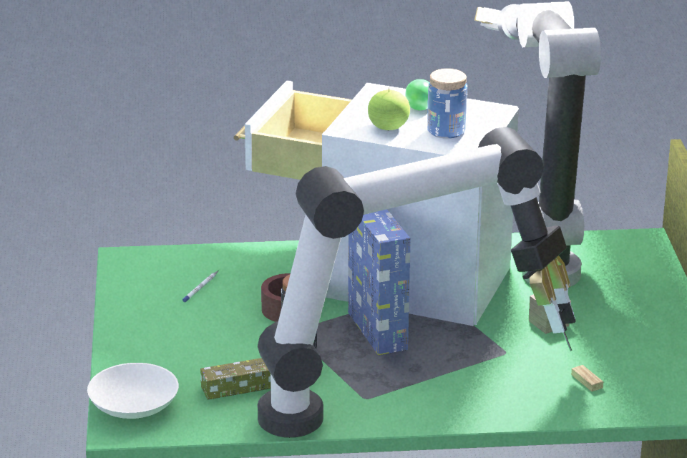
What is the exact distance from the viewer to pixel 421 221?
3507mm

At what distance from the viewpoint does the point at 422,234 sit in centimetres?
351.9

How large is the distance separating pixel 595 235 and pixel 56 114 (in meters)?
2.500

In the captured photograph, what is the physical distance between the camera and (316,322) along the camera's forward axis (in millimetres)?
3196

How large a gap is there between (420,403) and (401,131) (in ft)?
1.645

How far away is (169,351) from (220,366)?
5.86 inches

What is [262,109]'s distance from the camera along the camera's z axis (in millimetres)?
3618

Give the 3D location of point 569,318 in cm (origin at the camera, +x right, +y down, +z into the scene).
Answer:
(39.5, 15.6, 341.0)

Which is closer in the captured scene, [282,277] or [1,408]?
[282,277]

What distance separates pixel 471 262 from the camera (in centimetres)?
351.0

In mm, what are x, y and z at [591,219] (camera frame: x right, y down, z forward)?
(679, -26, 5363)

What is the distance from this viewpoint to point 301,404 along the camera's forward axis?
10.681 feet

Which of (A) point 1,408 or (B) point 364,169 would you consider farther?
(A) point 1,408

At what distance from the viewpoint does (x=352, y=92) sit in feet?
19.952

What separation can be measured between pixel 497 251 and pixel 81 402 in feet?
4.395

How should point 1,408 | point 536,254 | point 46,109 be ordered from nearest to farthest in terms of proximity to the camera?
1. point 536,254
2. point 1,408
3. point 46,109

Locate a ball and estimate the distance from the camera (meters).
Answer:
(417, 94), 3.553 meters

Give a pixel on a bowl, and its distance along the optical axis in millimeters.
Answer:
(133, 390), 3372 millimeters

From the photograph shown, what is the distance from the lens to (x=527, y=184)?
10.865 feet
